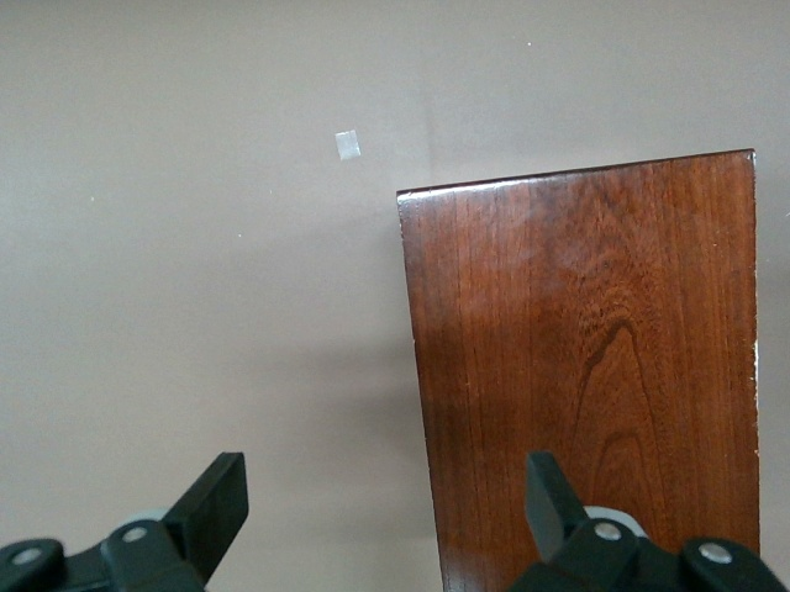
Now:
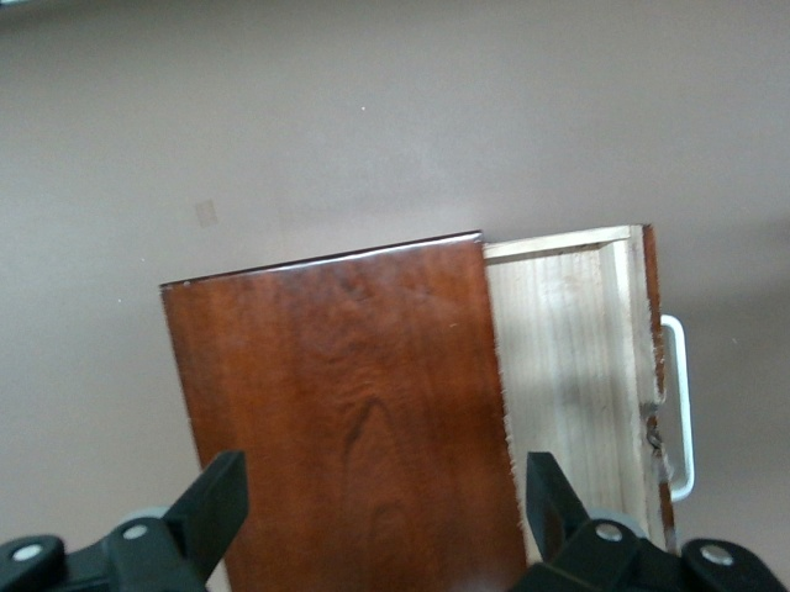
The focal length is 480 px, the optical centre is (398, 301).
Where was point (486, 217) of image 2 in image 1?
hidden
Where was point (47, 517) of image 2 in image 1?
[138, 471]
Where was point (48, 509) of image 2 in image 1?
[140, 463]
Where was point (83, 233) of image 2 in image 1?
[204, 160]
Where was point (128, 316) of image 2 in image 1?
[250, 253]
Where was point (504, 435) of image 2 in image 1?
[752, 360]
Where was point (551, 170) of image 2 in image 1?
[715, 119]
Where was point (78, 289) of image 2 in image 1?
[193, 221]
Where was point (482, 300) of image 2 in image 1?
[746, 220]
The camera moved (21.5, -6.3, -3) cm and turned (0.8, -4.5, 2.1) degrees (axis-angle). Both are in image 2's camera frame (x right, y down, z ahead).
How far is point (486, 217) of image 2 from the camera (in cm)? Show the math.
Match in image 1: hidden, so can't triangulate
Estimated depth ≈ 54.4 cm
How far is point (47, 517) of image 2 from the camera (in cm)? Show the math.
Match in image 1: (138, 471)
Lens distortion: small
With the camera's turn undone = (138, 471) rotated by (-0.8, 4.5, -2.1) degrees = (190, 480)
Shift in x = 190 - 47 = 143 px
Pixels from centre = 190 - 398 = -208 px
Depth = (focal length × move right - pixels from centre × move ahead) / shift = (480 × 21.5 - (-208) × (-3)) / 143 = (10320 - 624) / 143 = 9696 / 143 = 67.8 cm
